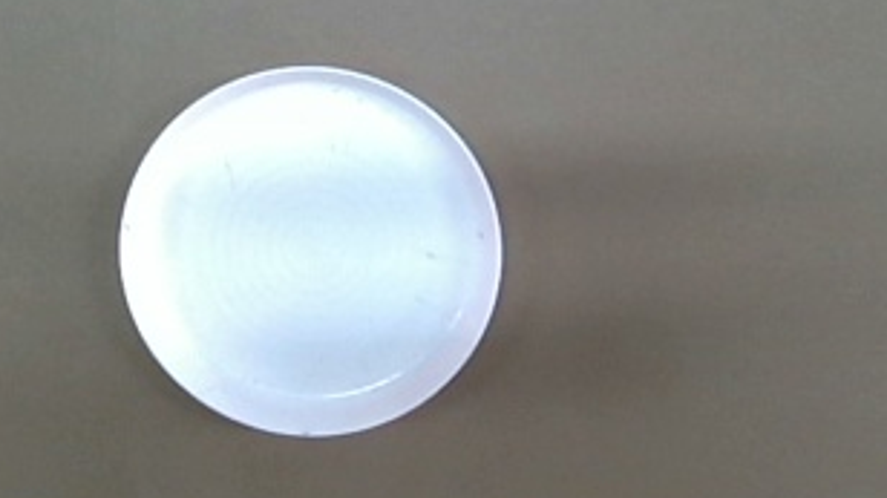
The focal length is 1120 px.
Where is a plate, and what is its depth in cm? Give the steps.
Pixel: (309, 225)
Edges: (122, 251), (499, 251)
Size in pixels = 499 - 122 = 377 px
Physical size: about 18.5 cm
Depth = focal length * physical size / size in pixels = 1120 * 18.5 / 377 = 55.0 cm
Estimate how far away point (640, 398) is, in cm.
58.1
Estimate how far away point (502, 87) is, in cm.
54.7
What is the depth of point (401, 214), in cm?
55.7
